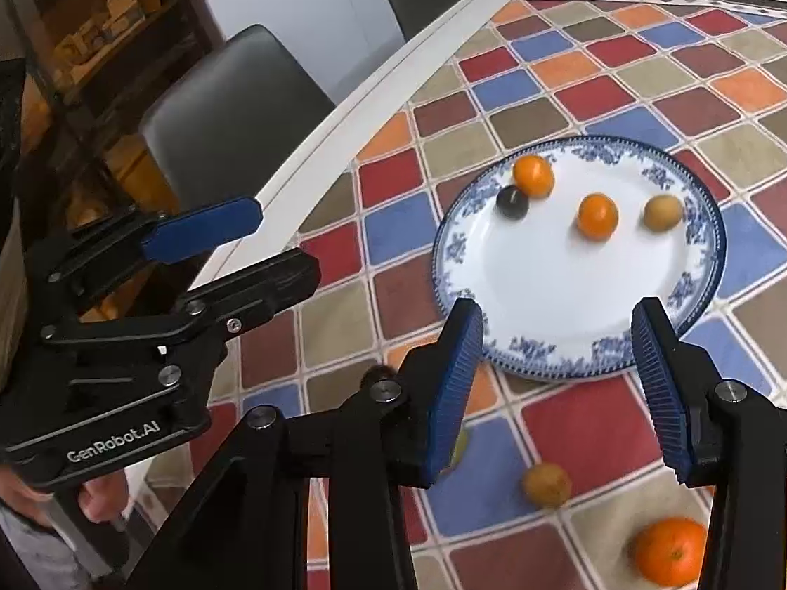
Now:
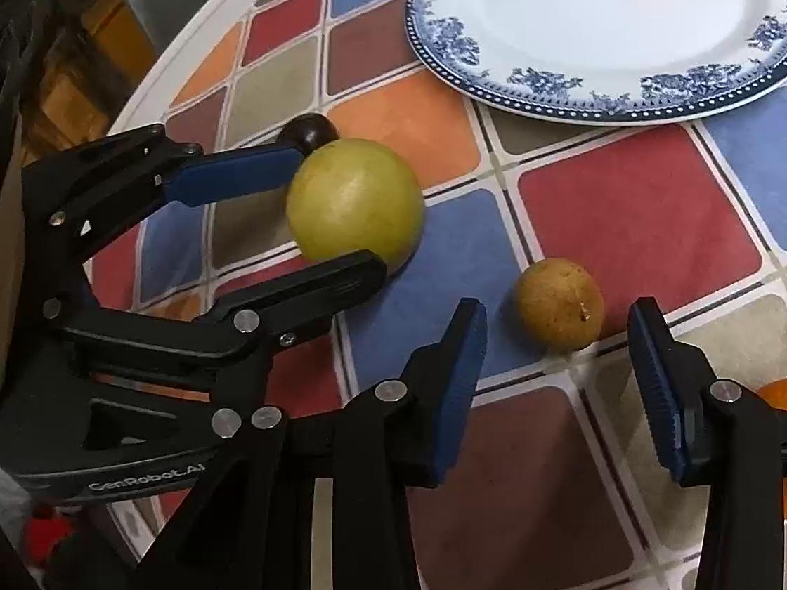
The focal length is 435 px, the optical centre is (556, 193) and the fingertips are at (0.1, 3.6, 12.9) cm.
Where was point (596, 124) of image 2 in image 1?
[564, 381]
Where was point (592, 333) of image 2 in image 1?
[566, 498]
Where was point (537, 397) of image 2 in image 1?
[538, 529]
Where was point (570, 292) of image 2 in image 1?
[554, 482]
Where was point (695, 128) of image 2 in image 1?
[629, 374]
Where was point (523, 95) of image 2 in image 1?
[519, 361]
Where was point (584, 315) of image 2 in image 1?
[559, 493]
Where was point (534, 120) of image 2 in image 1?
[526, 379]
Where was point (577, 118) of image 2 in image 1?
[552, 378]
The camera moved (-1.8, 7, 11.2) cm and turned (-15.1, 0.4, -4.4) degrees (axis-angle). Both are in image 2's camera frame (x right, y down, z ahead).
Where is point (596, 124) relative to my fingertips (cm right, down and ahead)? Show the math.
Match in image 1: (564, 381)
Lens distortion: too large to triangulate
Depth by eye ≈ 15.3 cm
Right of the camera = (x - centre x) · depth / focal length = (596 - 556) · 15.3 / 435 = 1.4 cm
Down from the camera = (y - centre y) · depth / focal length = (124 - 193) · 15.3 / 435 = -2.4 cm
Offset = (right, down, depth) - fingertips = (1.4, -2.4, 15.3) - (0.1, 3.6, 12.9) = (1.3, -6.0, 2.4) cm
Between the fingers? no
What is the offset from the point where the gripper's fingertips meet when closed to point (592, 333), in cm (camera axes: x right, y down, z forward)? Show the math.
Match in image 1: (566, 498)
Lens distortion: too large to triangulate
Depth by eye ≈ 11.7 cm
Right of the camera = (x - centre x) · depth / focal length = (592 - 556) · 11.7 / 435 = 1.0 cm
Down from the camera = (y - centre y) · depth / focal length = (333 - 193) · 11.7 / 435 = 3.8 cm
Offset = (right, down, depth) - fingertips = (1.0, 3.8, 11.7) - (0.1, 3.6, 12.9) = (0.9, 0.2, -1.2) cm
Between the fingers? yes
